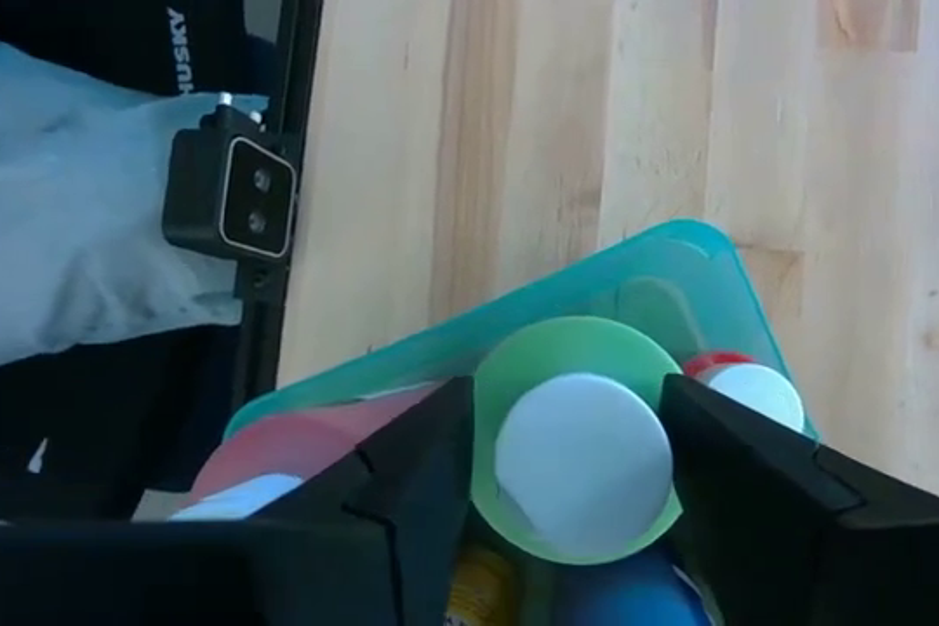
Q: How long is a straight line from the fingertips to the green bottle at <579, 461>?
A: Approximately 0.016 m.
